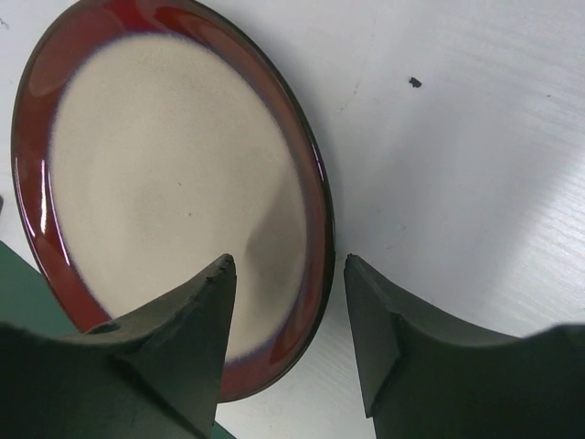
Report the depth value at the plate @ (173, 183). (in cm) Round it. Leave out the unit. 18
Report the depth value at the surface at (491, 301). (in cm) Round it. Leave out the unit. 14
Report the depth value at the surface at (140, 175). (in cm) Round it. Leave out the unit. 19
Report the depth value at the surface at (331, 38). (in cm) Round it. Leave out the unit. 14
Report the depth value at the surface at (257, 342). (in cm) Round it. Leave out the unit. 18
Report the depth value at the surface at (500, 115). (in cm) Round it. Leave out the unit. 12
